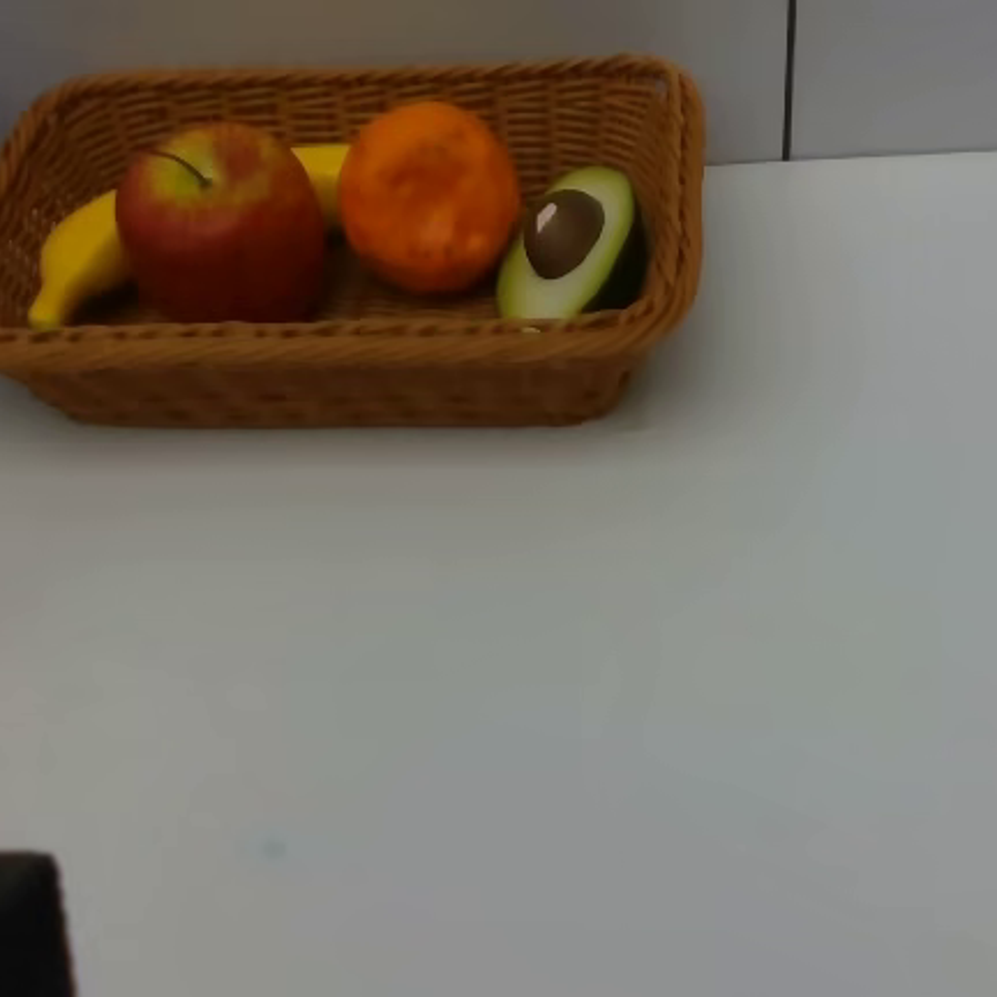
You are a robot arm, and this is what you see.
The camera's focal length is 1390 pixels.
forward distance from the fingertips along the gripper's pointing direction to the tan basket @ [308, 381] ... 16.0 in
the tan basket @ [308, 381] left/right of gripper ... left
